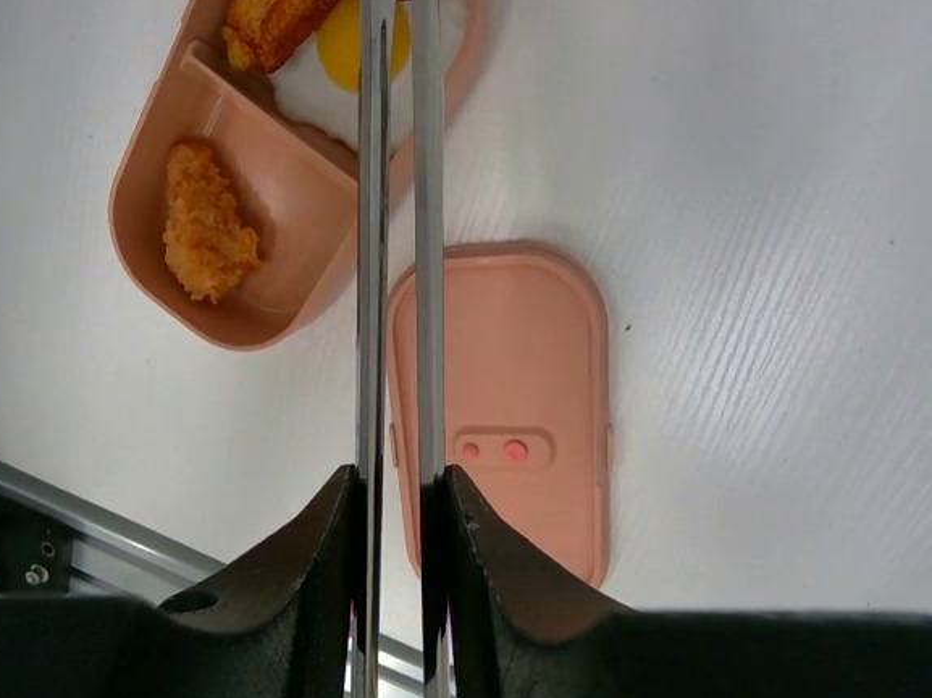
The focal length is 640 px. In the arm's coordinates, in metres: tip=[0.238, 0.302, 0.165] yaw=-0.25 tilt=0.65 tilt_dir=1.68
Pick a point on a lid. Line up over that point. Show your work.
Lid: pixel (524, 312)
Where the gripper would land: (487, 346)
Error right in the image: about 0.015 m
Error up in the image: about 0.016 m
Image right, in the arm's axes = (cos(yaw), sin(yaw)) = (cos(-0.25), sin(-0.25)) = (0.969, -0.247)
Image up, in the arm's axes = (-sin(yaw), cos(yaw)) = (0.247, 0.969)
Move = error right * image right + error up * image up = 0.015 * (0.969, -0.247) + 0.016 * (0.247, 0.969) = (0.018, 0.012) m
Goal = tip + move = (0.238, 0.302) + (0.018, 0.012) = (0.256, 0.314) m
Length of the move = sqrt(0.018^2 + 0.012^2) = 0.022 m
Already lined up (within 0.02 m)? 0.022 >= 0.02, so no
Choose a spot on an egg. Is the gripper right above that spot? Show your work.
Egg: pixel (315, 83)
Where the gripper would land: (487, 346)
Error right in the image: about -0.077 m
Error up in the image: about 0.111 m
Image right, in the arm's axes = (cos(yaw), sin(yaw)) = (cos(-0.25), sin(-0.25)) = (0.969, -0.247)
Image up, in the arm's axes = (-sin(yaw), cos(yaw)) = (0.247, 0.969)
Move = error right * image right + error up * image up = -0.077 * (0.969, -0.247) + 0.111 * (0.247, 0.969) = (-0.047, 0.127) m
Goal = tip + move = (0.238, 0.302) + (-0.047, 0.127) = (0.191, 0.429) m
Length of the move = sqrt((-0.047)^2 + 0.127^2) = 0.135 m
Lined up (within 0.02 m)? 0.135 >= 0.02, so no
